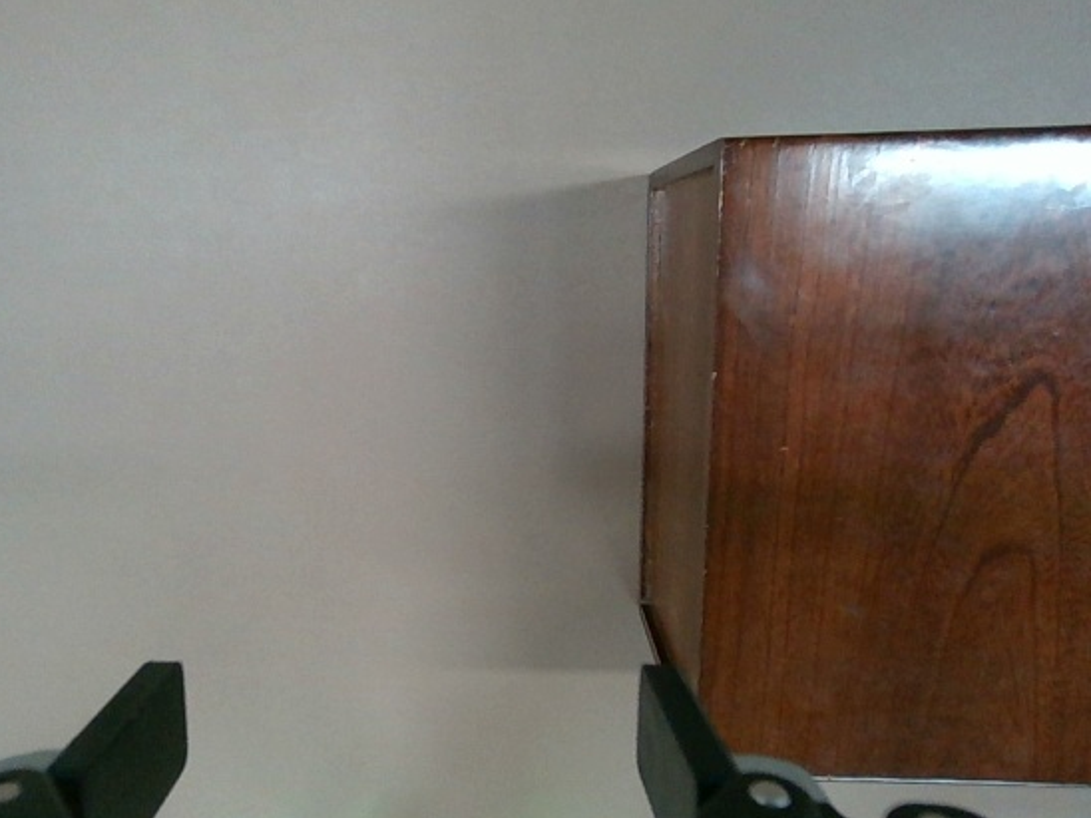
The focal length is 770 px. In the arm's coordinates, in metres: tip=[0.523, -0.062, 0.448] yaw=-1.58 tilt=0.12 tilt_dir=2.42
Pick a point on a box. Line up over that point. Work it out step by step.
Box: pixel (892, 446)
Going straight down, the gripper lands at: (493, 389)
Gap right in the image: about 0.209 m
Gap up in the image: about 0.002 m
Image right, in the arm's axes = (cos(yaw), sin(yaw)) = (cos(-1.58), sin(-1.58)) = (-0.009, -1.000)
Image up, in the arm's axes = (-sin(yaw), cos(yaw)) = (1.000, -0.009)
Move = gap right * image right + gap up * image up = 0.209 * (-0.009, -1.000) + 0.002 * (1.000, -0.009) = (0.000, -0.209) m
Target = tip + move = (0.523, -0.062) + (0.000, -0.209) = (0.523, -0.271) m
Distance to move = sqrt(0.000^2 + (-0.209)^2) = 0.209 m
Lined up to begin with (within 0.02 m)? 0.209 >= 0.02, so no
